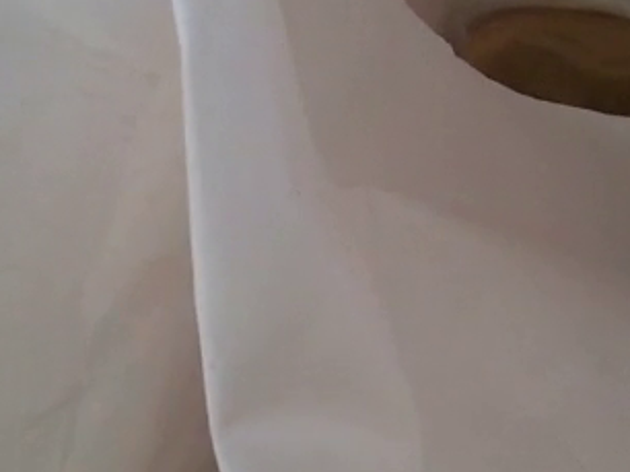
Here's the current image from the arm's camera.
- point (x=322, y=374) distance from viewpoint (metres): 0.074
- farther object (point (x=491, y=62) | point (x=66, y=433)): point (x=491, y=62)
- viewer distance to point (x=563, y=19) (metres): 0.263
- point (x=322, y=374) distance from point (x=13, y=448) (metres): 0.054
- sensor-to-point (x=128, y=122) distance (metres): 0.118
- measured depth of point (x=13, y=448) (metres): 0.106
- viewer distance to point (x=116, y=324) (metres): 0.126
